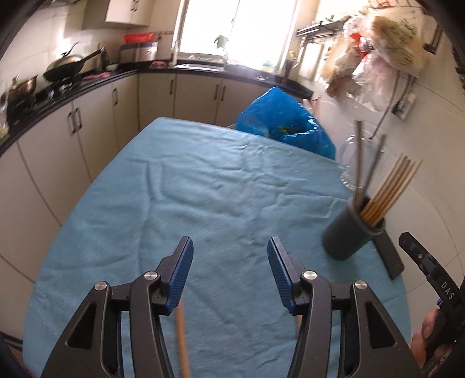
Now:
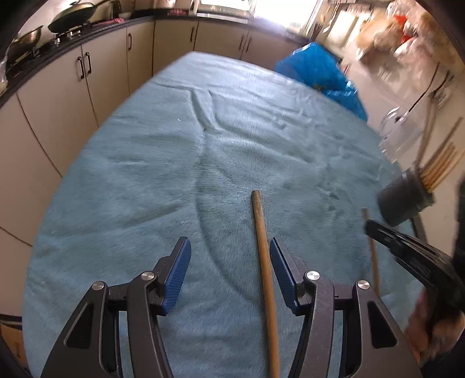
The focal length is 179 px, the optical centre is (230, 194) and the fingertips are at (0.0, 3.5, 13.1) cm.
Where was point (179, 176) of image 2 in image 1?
[129, 236]
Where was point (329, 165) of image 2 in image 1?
[259, 215]
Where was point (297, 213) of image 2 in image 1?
[213, 261]
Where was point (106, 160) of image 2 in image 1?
[85, 222]
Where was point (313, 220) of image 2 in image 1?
[230, 266]
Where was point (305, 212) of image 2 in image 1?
[223, 260]
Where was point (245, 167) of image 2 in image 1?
[175, 228]
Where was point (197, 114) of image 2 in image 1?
[147, 186]
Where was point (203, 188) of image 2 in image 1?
[143, 245]
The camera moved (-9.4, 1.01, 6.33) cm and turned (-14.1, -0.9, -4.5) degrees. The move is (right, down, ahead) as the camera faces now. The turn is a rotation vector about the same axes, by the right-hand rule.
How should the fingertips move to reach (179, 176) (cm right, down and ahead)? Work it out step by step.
Match in image 1: (129, 236)
Lens distortion: too large to triangulate
Depth ≈ 16.4 cm
Right of the camera = (x − centre x) × depth ÷ focal length = (179 − 230) × 16.4 ÷ 179 = -4.7 cm
Down from the camera = (y − centre y) × depth ÷ focal length = (176 − 194) × 16.4 ÷ 179 = -1.6 cm
Offset = (right, down, depth) − fingertips = (-4.7, -1.6, 16.4) − (0.0, 3.5, 13.1) = (-4.7, -5.1, 3.3) cm
Would the fingertips close on that exact spot? no
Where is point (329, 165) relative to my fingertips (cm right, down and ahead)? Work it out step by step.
Match in image 1: (259, 215)
Lens distortion: too large to triangulate
Depth ≈ 23.7 cm
Right of the camera ≈ 14.9 cm
Down from the camera ≈ -4.4 cm
Offset = (right, down, depth) − fingertips = (14.9, -4.4, 23.7) − (0.0, 3.5, 13.1) = (14.9, -7.9, 10.6) cm
Would the fingertips close on that exact spot? no
